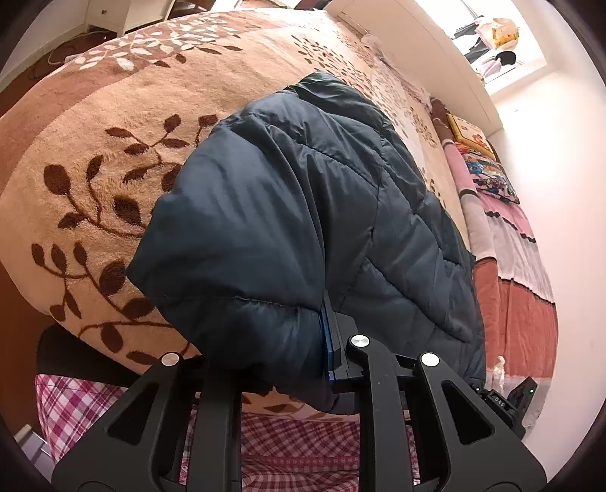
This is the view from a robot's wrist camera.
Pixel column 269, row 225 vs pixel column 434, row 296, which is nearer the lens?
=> pixel column 269, row 225
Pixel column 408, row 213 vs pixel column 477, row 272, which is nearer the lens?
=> pixel column 408, row 213
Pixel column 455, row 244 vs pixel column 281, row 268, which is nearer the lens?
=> pixel column 281, row 268
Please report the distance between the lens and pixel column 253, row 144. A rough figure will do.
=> 11 cm
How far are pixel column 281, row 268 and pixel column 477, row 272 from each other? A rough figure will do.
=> 79 cm
